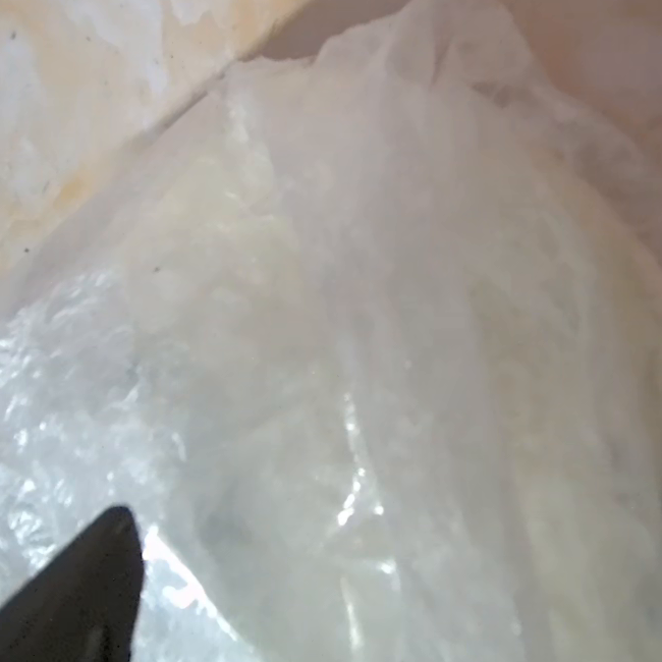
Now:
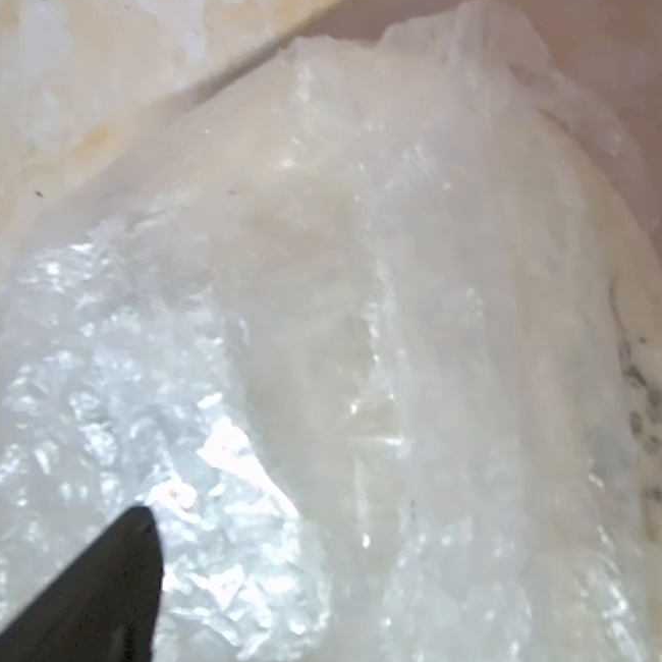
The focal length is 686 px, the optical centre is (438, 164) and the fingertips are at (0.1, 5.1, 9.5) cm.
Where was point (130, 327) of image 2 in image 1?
[59, 438]
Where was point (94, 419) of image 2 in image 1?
[38, 541]
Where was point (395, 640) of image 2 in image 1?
out of view
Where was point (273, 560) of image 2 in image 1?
out of view
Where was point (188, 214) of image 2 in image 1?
[111, 298]
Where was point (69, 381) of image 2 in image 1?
[5, 499]
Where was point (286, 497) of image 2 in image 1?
[249, 652]
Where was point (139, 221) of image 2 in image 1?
[59, 309]
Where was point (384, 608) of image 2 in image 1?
out of view
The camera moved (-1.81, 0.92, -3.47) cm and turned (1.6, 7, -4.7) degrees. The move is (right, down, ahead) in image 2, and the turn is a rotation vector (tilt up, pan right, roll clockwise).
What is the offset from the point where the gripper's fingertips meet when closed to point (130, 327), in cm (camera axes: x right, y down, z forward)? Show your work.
Match in image 1: (59, 438)
Lens distortion: small
Without the rotation = (59, 438) rotated by (-1.6, -7, 4.7) degrees = (-89, 446)
Parallax in x = -89 - 130 = -219 px
Pixels from centre = -89 - 438 = -527 px
Depth = (focal length * move right - pixels from centre * move ahead) / parallax = (686 * (-1.81) - (-527) * (-3.47)) / (-219) = (-1241.66 - 1828.69) / (-219) = -3070.35 / (-219) = 14.0 cm
Right of the camera ~ -6.3 cm
Down from the camera ~ 3.1 cm
Offset = (right, down, depth) - fingertips = (-6.3, 3.1, 14.0) - (0.1, 5.1, 9.5) = (-6.4, -2.0, 4.5) cm
Between the fingers? no
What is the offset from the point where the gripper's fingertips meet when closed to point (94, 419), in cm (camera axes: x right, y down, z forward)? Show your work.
Match in image 1: (38, 541)
Lens distortion: small
Without the rotation = (38, 541) rotated by (-1.6, -7, 4.7) degrees = (-126, 560)
Parallax in x = -126 - 94 = -220 px
Pixels from centre = -126 - 438 = -564 px
Depth = (focal length * move right - pixels from centre * move ahead) / parallax = (686 * (-1.81) - (-564) * (-3.47)) / (-220) = (-1241.66 - 1957.08) / (-220) = -3198.74 / (-220) = 14.5 cm
Right of the camera ~ -7.3 cm
Down from the camera ~ 5.0 cm
Offset = (right, down, depth) - fingertips = (-7.3, 5.0, 14.5) - (0.1, 5.1, 9.5) = (-7.4, -0.1, 5.0) cm
Between the fingers? no
